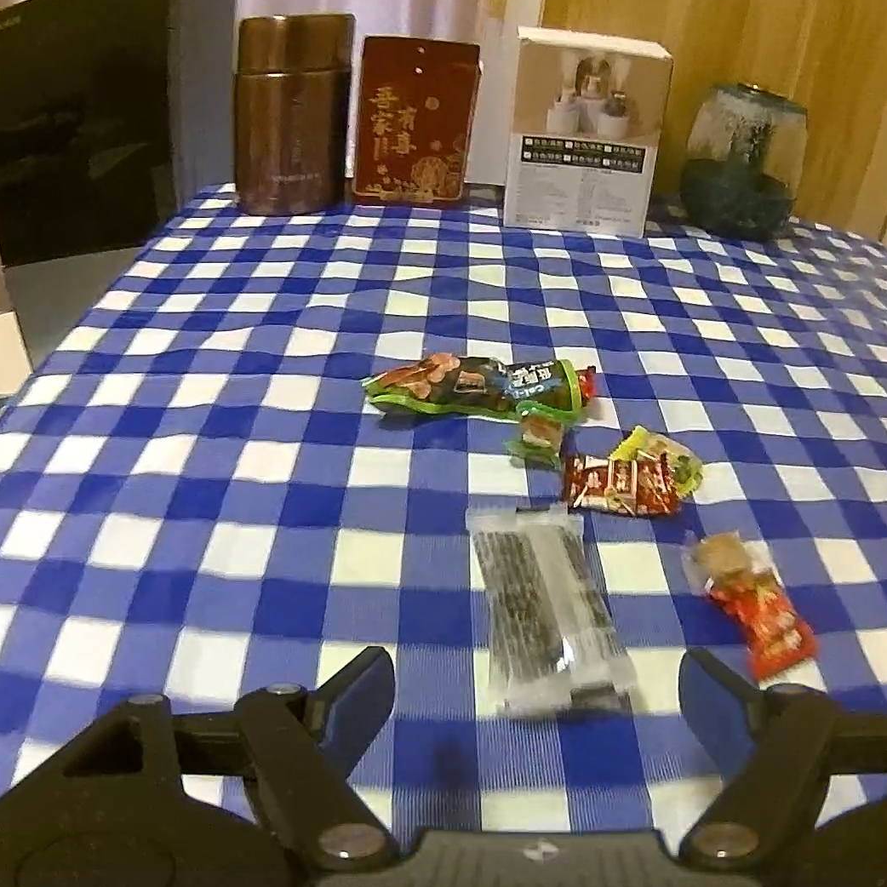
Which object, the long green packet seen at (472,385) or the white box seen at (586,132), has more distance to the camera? The white box, I'd say.
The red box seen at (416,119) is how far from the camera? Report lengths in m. The depth is 0.481 m.
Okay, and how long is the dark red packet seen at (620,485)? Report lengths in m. Roughly 0.050 m.
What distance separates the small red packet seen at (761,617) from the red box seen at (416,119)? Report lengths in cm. roughly 49.4 cm
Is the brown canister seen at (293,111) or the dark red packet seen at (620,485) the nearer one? The nearer one is the dark red packet.
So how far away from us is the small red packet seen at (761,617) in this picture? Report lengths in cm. The camera is 23.3 cm from the small red packet seen at (761,617).
